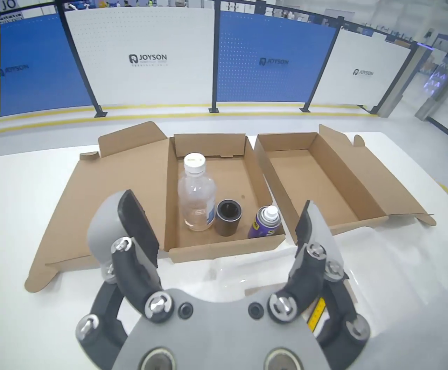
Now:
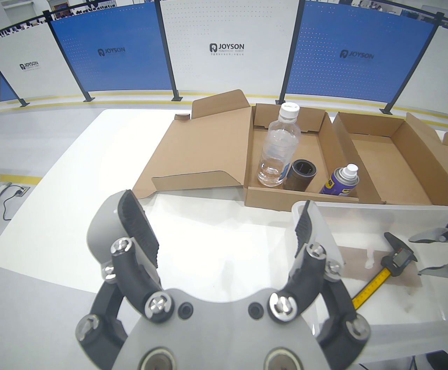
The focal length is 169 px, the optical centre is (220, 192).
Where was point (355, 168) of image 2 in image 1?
[275, 210]
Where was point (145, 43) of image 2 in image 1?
[52, 57]
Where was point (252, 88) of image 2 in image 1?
[182, 99]
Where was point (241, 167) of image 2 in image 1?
[160, 223]
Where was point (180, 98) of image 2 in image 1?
[104, 113]
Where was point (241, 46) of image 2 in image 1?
[164, 56]
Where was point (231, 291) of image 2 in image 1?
out of view
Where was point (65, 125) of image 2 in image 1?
out of view
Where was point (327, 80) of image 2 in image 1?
[251, 86]
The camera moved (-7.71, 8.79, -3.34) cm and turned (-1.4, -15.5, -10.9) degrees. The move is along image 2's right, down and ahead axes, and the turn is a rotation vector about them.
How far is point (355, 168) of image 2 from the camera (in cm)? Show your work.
Match in image 1: (275, 210)
Lens distortion: too large to triangulate
Estimated depth ≈ 27.7 cm
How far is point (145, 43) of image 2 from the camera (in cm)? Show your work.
Match in image 1: (52, 57)
Lens distortion: too large to triangulate
Estimated depth ≈ 194.0 cm
